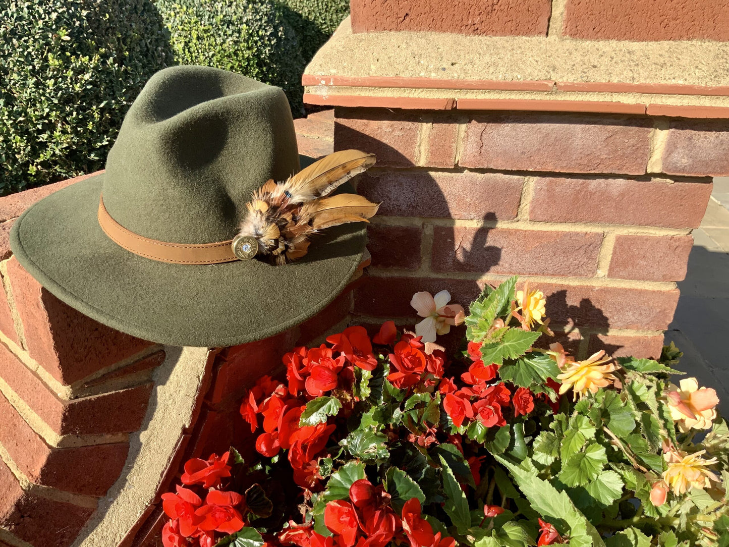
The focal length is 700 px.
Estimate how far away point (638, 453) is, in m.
0.69
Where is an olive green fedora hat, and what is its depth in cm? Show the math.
Location: (185, 203)
Endpoints: (27, 270), (299, 168)
Span in pixels = sqrt((299 - 27)^2 + (270 - 168)^2) = 290 px
Real span: about 27.8 cm
Distance = focal length * real span / span in pixels = 700 * 27.8 / 290 = 67.1 cm
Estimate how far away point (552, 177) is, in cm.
77.1
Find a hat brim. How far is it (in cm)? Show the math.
Location: (176, 287)
Endpoints: (13, 250), (331, 299)
Span in pixels = sqrt((331 - 13)^2 + (299 - 250)^2) = 322 px
Real span: about 30.7 cm
Distance = focal length * real span / span in pixels = 700 * 30.7 / 322 = 66.7 cm
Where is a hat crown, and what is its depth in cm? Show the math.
Location: (198, 154)
Endpoints: (114, 218), (281, 90)
Span in pixels = sqrt((281 - 114)^2 + (218 - 90)^2) = 210 px
Real span: about 20.3 cm
Distance = focal length * real span / span in pixels = 700 * 20.3 / 210 = 67.7 cm
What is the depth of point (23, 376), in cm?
74.5
